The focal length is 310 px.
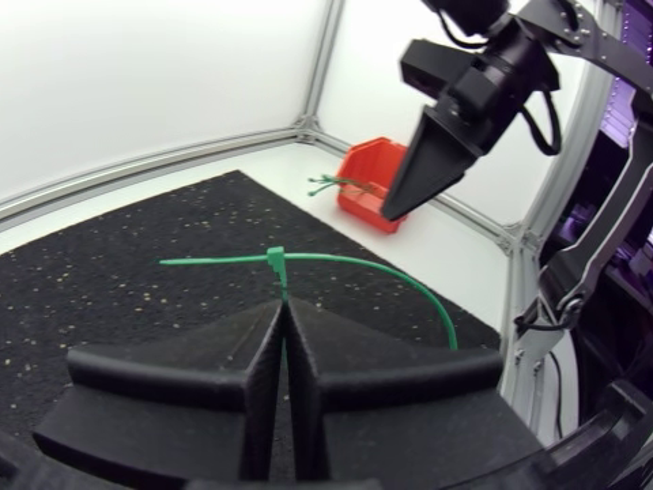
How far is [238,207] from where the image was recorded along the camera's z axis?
0.501m

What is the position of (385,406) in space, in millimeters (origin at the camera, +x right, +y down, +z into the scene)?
(9, 24, 41)

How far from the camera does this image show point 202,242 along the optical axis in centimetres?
40.7

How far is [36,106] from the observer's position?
0.914ft

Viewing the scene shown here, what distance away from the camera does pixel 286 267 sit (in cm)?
42.2

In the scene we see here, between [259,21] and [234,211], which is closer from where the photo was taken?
[234,211]

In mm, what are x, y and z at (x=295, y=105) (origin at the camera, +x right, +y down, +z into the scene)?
(-83, -414, 848)

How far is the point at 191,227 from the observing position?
42.6 cm

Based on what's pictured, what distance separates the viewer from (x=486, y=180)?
707mm

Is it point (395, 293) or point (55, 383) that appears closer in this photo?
point (55, 383)

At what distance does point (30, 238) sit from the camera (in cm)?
30.0

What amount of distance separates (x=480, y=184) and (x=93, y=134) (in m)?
0.870

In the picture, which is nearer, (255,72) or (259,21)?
(259,21)

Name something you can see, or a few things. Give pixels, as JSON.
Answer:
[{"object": "tie", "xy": [365, 262]}]

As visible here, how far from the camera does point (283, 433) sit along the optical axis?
0.787 feet

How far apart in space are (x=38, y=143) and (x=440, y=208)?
88.7 centimetres

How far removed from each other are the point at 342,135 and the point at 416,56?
69.9 cm

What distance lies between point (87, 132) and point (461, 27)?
1.846 feet
